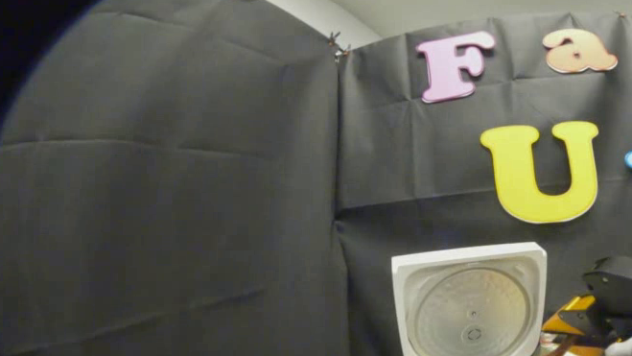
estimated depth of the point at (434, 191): 894 millimetres.
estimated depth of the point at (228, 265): 735 millimetres.
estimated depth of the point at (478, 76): 909 millimetres.
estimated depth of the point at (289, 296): 823 millimetres.
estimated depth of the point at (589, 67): 661 millimetres.
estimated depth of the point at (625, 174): 536 millimetres.
